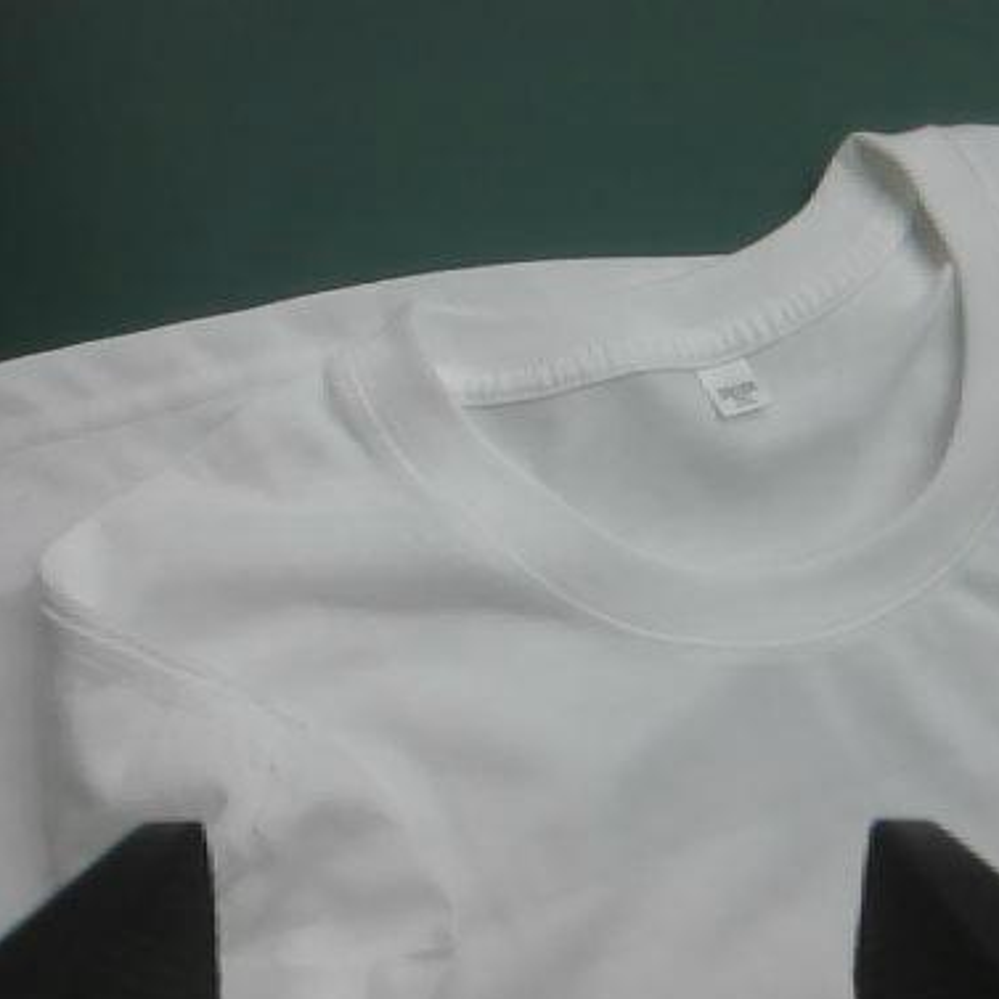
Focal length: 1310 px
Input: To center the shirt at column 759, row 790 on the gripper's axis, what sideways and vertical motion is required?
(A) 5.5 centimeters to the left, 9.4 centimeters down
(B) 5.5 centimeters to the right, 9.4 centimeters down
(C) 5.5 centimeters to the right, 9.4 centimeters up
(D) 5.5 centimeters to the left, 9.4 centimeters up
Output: (B) 5.5 centimeters to the right, 9.4 centimeters down
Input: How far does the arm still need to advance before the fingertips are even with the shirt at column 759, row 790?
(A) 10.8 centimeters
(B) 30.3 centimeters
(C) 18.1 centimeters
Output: (C) 18.1 centimeters
